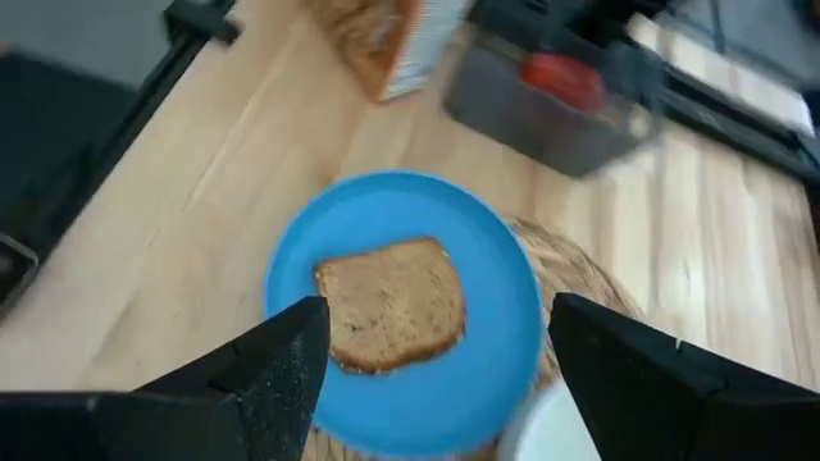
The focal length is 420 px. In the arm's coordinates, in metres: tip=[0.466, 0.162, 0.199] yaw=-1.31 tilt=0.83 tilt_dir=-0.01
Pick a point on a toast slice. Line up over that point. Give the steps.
Toast slice: pixel (388, 287)
Spot straight below the gripper: (342, 376)
Offset right in the picture ~ 0.027 m
Offset up in the picture ~ 0.060 m
Picture right, in the arm's axes = (cos(yaw), sin(yaw)) = (cos(-1.31), sin(-1.31)) = (0.258, -0.966)
Picture up, in the arm's axes = (-sin(yaw), cos(yaw)) = (0.966, 0.258)
Move = offset right * picture right + offset up * picture up = 0.027 * (0.258, -0.966) + 0.060 * (0.966, 0.258) = (0.065, -0.011) m
New position = tip + move = (0.466, 0.162) + (0.065, -0.011) = (0.531, 0.151) m
Length of the move = sqrt(0.065**2 + (-0.011)**2) = 0.066 m
Already lined up (within 0.02 m)? 0.066 >= 0.02, so no
